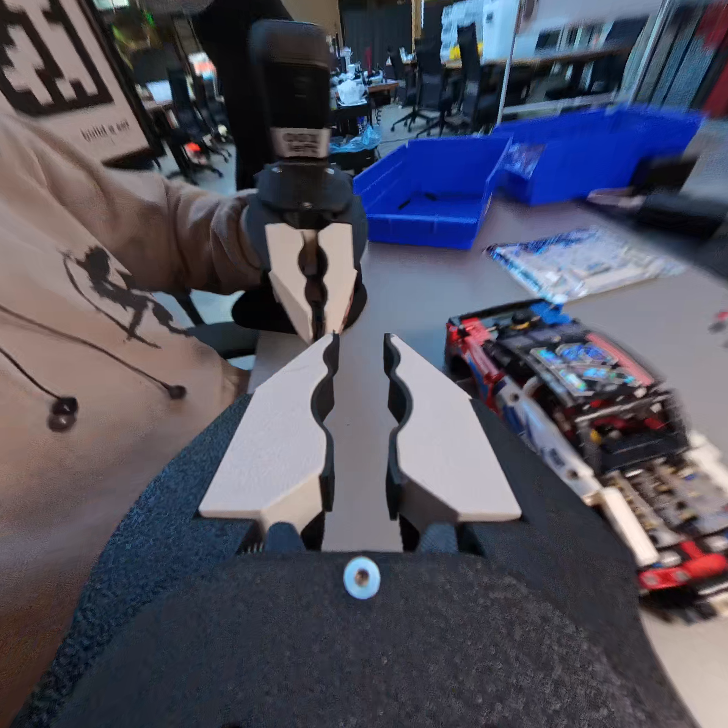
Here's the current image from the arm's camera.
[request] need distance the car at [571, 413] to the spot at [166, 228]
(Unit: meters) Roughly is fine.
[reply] About 0.45 m, straight-line.
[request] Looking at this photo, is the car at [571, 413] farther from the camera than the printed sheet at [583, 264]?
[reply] no
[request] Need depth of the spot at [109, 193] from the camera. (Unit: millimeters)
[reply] Roughly 317 mm.
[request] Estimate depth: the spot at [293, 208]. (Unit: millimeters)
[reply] Roughly 226 mm.
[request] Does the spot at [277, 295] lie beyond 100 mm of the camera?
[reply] yes
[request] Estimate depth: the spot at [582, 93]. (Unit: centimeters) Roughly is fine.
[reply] Depth: 282 cm.
